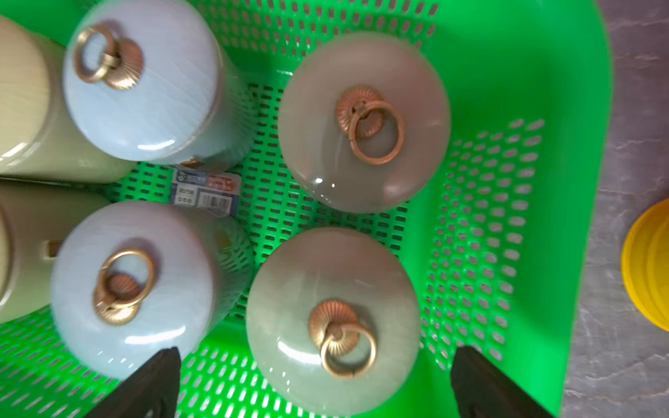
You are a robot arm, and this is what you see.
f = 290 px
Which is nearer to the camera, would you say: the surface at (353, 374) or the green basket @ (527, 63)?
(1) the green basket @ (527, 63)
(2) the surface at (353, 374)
(2)
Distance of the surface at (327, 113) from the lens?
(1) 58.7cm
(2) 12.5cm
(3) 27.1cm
(2)
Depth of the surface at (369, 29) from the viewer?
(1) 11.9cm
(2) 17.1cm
(2)
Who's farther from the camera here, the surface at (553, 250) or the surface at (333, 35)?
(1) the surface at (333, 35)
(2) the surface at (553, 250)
(1)
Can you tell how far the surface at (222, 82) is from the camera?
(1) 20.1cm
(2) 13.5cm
(2)
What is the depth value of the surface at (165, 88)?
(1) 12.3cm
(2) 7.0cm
(1)
